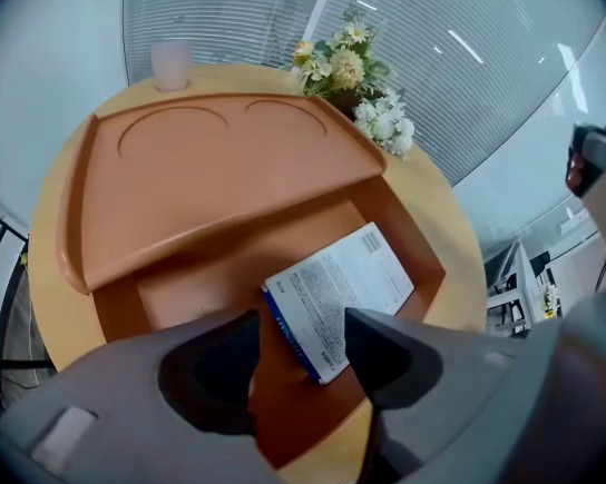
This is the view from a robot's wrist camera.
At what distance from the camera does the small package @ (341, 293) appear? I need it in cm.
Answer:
13.5 centimetres.
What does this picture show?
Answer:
A gripper reaches toward a white and blue box inside an open orange container on a wooden table, with flowers and a cup near the far edge.
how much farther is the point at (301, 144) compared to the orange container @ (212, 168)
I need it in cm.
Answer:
3.9 centimetres.
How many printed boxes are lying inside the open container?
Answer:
Just one.
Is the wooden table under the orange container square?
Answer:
No, that table has a rounded edge.
